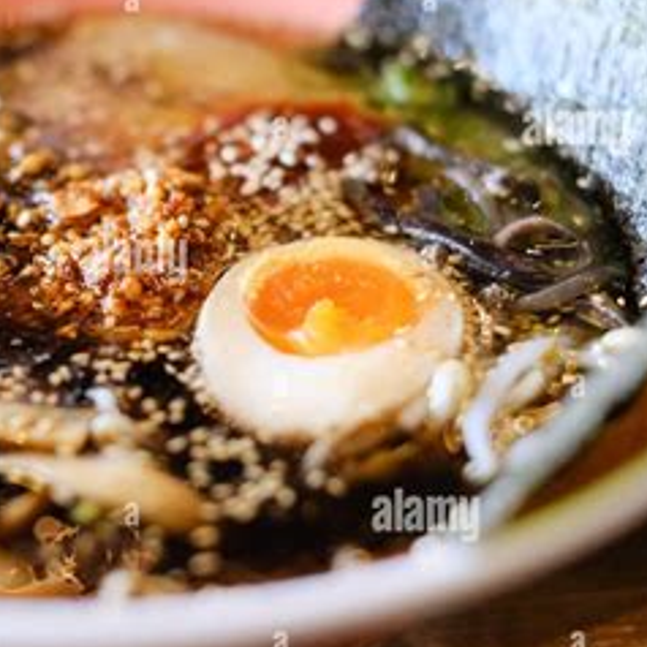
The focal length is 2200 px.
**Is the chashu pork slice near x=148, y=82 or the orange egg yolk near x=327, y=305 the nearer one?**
the orange egg yolk

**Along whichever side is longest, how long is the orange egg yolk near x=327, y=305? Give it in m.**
approximately 0.031 meters

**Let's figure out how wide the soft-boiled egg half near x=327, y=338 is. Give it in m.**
approximately 0.047 meters

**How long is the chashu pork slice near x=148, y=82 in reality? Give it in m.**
approximately 0.072 meters

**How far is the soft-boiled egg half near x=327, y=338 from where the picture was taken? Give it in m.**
approximately 0.386 meters

